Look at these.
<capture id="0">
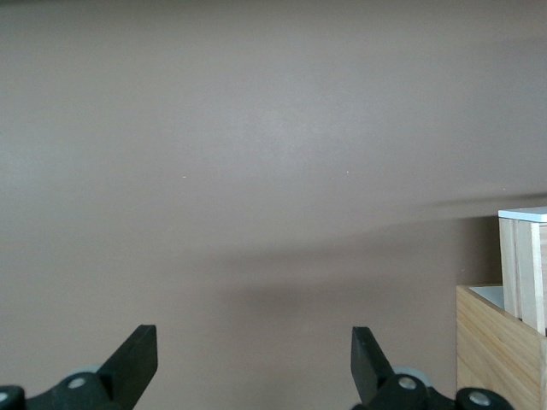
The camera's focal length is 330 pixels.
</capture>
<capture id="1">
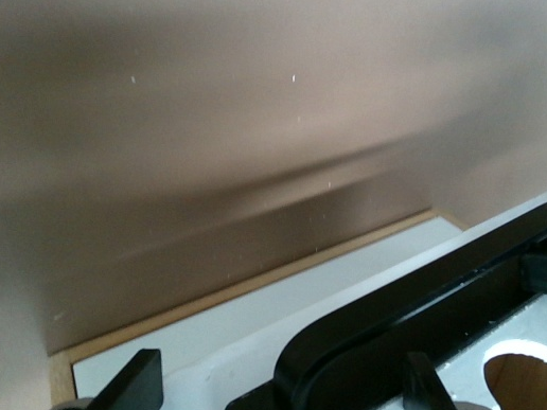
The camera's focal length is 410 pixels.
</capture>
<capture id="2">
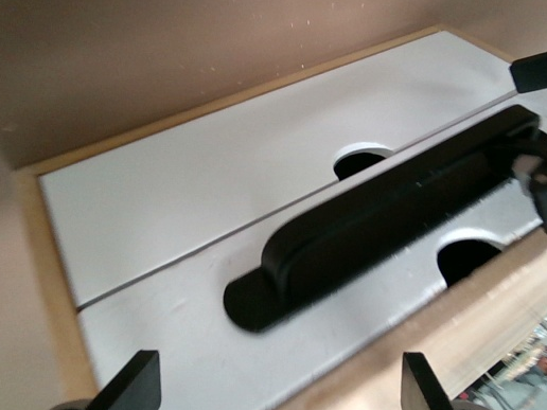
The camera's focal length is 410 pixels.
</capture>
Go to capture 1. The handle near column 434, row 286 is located 0.067 m from the end effector's fingertips.
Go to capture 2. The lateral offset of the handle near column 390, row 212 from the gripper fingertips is 0.051 m right.
